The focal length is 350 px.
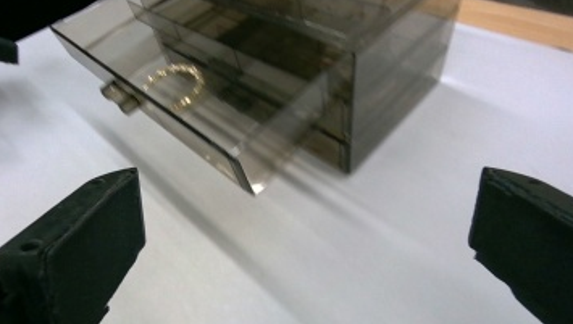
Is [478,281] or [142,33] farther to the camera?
[142,33]

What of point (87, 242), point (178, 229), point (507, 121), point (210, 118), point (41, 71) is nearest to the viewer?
point (87, 242)

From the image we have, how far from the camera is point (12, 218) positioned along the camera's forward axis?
0.884 ft

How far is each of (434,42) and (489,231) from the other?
0.20 meters

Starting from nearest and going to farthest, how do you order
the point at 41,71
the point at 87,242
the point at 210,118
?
the point at 87,242, the point at 210,118, the point at 41,71

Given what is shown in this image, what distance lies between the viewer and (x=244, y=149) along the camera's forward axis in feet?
0.52

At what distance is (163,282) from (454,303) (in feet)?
0.56

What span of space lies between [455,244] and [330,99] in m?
0.12

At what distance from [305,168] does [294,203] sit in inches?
1.28

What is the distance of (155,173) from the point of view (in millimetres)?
283

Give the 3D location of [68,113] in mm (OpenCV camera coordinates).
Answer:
(-224, -50, 349)

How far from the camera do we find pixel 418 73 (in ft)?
0.86

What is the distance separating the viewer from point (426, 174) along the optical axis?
25.2cm

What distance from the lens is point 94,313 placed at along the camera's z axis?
0.07 m

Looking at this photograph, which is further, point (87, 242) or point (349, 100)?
point (349, 100)

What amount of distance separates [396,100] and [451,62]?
4.66 inches

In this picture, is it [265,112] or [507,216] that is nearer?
[507,216]

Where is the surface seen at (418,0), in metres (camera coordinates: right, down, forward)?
(0.076, -0.093, 0.203)

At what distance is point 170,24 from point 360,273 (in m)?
0.23

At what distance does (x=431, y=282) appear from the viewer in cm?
20.4

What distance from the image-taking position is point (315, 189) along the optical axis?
255mm

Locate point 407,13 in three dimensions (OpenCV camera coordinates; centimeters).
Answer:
(6.8, -8.4, 19.9)

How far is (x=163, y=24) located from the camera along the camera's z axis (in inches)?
11.26
